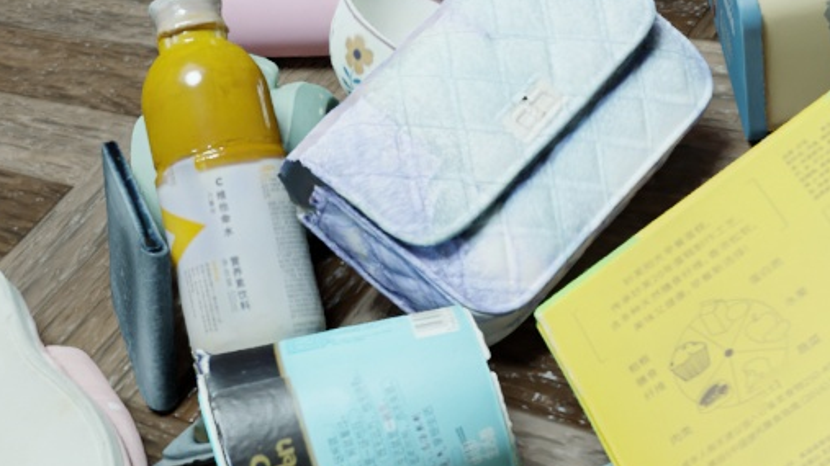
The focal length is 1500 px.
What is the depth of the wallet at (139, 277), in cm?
78.4
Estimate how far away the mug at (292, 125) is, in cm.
81.1
